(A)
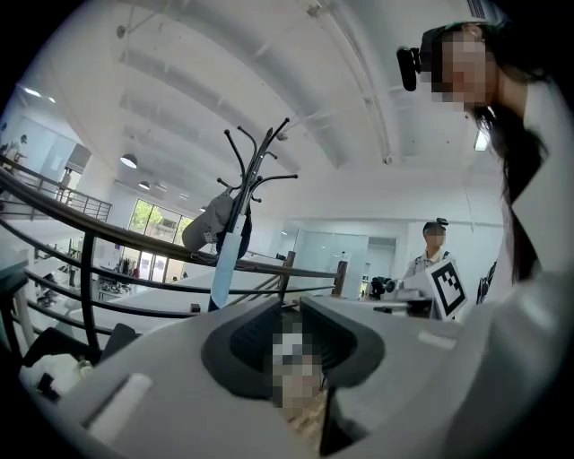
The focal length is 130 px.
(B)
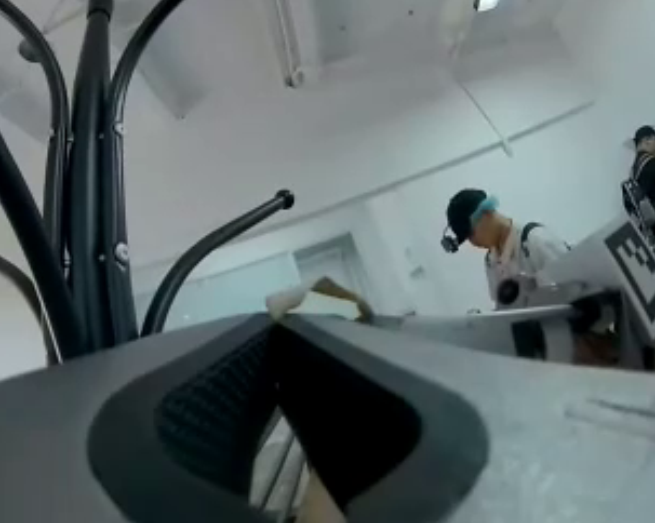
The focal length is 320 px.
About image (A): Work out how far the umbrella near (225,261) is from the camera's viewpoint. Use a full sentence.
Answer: In camera coordinates, the umbrella near (225,261) has a depth of 0.45 m.
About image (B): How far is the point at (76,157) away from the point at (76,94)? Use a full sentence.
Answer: The distance separating the point at (76,157) and the point at (76,94) is roughly 0.06 m.
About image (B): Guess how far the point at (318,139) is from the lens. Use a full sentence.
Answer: The range from the camera to the point at (318,139) is 2.73 m.
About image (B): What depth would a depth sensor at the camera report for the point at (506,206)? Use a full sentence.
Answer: The range from the camera to the point at (506,206) is 2.66 m.
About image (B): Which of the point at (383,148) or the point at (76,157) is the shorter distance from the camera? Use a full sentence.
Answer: Of the point at (383,148) and the point at (76,157), the one in front from the camera's view is the point at (76,157).
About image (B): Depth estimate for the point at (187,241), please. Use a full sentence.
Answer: The point at (187,241) has a depth from the camera of 2.66 m.
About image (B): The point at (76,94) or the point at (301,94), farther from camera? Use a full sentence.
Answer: Of the point at (76,94) and the point at (301,94), the more remote from the camera is the point at (301,94).
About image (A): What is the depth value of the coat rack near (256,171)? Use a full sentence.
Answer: From where the picture was taken, the coat rack near (256,171) is about 0.57 m away.
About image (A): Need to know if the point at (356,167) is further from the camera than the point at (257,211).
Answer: No
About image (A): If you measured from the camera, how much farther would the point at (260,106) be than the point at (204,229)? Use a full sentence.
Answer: Taking the point at (204,229) as the reference, the point at (260,106) is farther away by 1.57 m.
